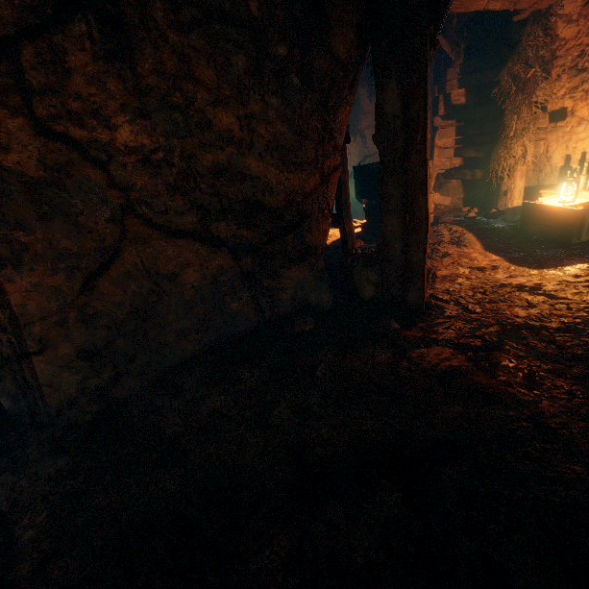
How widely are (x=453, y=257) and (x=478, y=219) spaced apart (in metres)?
2.38

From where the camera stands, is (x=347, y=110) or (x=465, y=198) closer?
(x=347, y=110)

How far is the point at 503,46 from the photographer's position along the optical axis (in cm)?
582

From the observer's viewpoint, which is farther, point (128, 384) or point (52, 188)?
point (128, 384)

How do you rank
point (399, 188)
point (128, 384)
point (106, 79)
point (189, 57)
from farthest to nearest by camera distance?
point (399, 188) → point (128, 384) → point (189, 57) → point (106, 79)

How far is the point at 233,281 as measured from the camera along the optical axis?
152 inches

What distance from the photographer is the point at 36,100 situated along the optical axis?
241 centimetres

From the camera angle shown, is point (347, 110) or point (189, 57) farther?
point (347, 110)

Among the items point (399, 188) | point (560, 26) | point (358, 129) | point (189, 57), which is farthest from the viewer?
point (358, 129)

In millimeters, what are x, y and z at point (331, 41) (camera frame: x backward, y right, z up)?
(-3034, 365, 2517)

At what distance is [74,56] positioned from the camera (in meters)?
2.39

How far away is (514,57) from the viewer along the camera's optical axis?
223 inches

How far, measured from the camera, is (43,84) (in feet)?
7.81

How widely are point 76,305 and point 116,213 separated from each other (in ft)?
3.14

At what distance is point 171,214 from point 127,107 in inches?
38.8

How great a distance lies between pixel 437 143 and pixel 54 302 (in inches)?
365

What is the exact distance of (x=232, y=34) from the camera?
2.71m

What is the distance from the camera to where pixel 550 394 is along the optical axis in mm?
2654

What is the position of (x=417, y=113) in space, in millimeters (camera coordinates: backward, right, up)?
(-3032, 1224, 1798)

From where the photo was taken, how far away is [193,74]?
273cm

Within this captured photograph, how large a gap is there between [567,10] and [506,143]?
2075 mm

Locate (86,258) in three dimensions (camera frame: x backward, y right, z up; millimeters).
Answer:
(-2967, -1995, 346)

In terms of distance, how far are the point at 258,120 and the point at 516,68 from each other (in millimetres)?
5804
